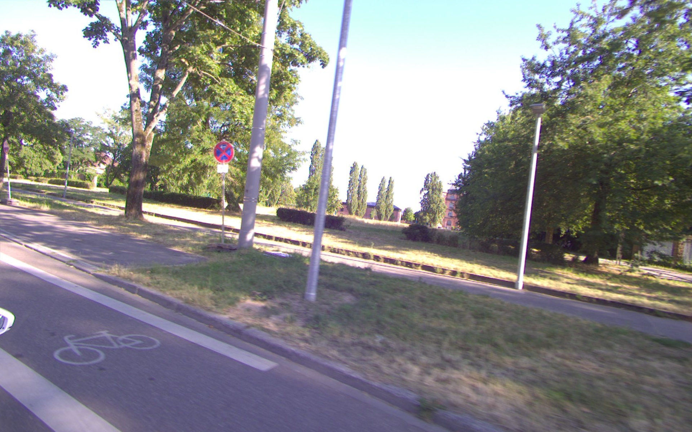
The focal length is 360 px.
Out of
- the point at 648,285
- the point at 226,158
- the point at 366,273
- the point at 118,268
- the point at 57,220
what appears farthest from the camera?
the point at 57,220

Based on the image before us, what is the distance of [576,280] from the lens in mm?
10888

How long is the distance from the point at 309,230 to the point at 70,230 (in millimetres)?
9789

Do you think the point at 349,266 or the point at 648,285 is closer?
the point at 349,266

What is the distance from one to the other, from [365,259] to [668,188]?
11.4 meters

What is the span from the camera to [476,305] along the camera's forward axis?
21.6ft

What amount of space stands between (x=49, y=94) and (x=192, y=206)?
13.1 meters

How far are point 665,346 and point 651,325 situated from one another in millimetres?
1944

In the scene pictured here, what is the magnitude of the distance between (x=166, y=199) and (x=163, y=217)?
1371 centimetres

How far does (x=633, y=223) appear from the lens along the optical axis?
13.0 meters

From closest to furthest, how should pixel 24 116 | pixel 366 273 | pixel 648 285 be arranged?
pixel 366 273, pixel 648 285, pixel 24 116

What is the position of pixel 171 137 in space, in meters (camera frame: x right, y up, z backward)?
(-11.07, 5.34, -22.30)

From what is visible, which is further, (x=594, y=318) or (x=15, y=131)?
(x=15, y=131)

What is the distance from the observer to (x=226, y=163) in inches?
383

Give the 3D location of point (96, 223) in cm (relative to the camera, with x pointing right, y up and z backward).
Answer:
(-939, 8, -1328)

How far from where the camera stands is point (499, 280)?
971 cm

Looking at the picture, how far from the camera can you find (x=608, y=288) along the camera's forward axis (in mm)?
9943

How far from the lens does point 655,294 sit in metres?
9.88

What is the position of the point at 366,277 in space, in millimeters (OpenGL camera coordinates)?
(428, -1137, -8202)

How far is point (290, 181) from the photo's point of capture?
92.4ft

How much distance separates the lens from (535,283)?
31.5 ft

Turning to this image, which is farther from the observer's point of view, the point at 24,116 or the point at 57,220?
the point at 24,116

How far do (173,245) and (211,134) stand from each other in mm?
15753
